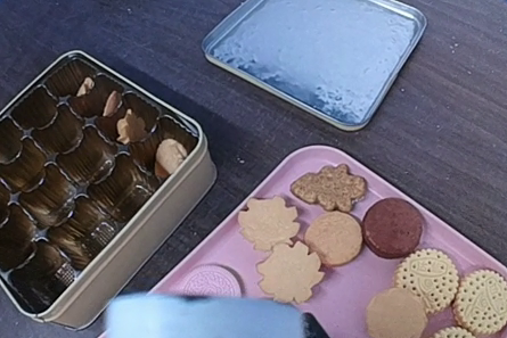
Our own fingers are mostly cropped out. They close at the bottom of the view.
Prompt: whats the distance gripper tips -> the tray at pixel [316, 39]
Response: approximately 335 millimeters

